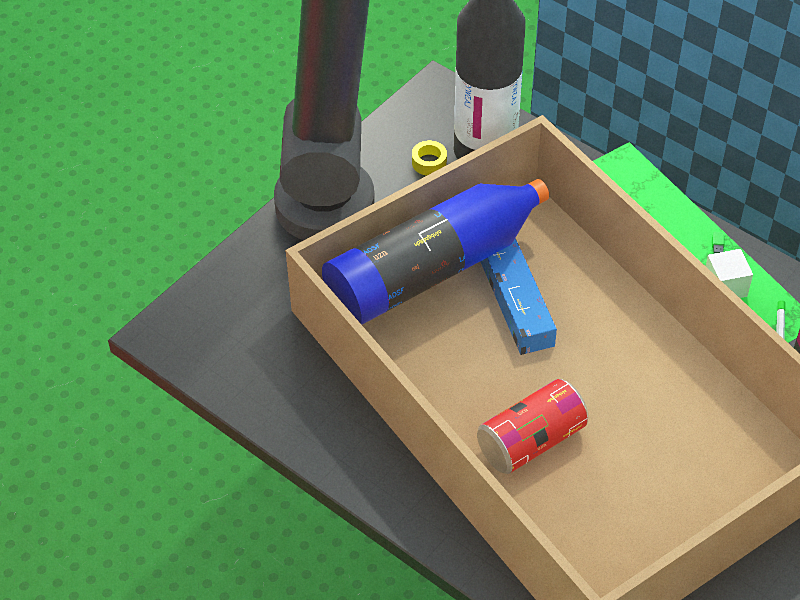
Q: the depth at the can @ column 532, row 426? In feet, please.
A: I'd say 6 ft.
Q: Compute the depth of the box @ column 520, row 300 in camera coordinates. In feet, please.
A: Estimated at 7 ft.
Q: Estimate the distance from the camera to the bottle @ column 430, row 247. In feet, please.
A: Estimated at 6 ft.
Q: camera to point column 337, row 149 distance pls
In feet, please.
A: Depth: 7 ft.
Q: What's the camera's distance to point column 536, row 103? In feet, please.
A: Looks like 9 ft.
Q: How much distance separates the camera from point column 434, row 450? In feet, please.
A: It's 6 ft away.
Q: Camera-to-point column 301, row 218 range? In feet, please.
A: 7 ft or so.
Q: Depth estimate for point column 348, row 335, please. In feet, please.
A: It's roughly 6 ft from the lens.
